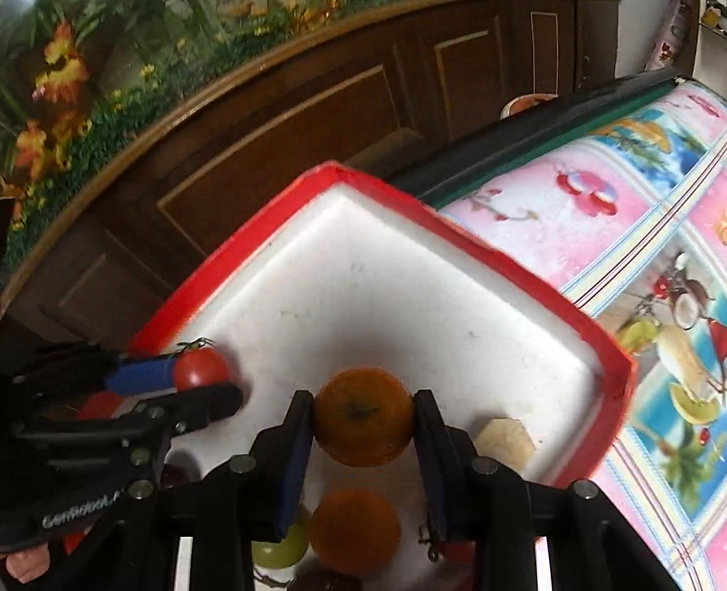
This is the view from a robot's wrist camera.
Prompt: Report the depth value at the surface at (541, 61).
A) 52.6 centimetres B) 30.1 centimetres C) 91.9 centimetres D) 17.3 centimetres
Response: C) 91.9 centimetres

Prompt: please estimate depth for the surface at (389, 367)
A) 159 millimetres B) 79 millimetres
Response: A) 159 millimetres

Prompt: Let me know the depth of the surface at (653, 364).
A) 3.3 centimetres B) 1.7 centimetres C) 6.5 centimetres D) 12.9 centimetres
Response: D) 12.9 centimetres

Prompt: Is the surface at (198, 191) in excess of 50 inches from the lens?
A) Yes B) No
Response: B) No

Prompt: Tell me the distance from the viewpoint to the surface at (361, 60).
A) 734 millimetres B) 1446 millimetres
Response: A) 734 millimetres

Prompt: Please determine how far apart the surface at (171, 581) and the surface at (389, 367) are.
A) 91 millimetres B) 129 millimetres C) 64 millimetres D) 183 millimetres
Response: B) 129 millimetres

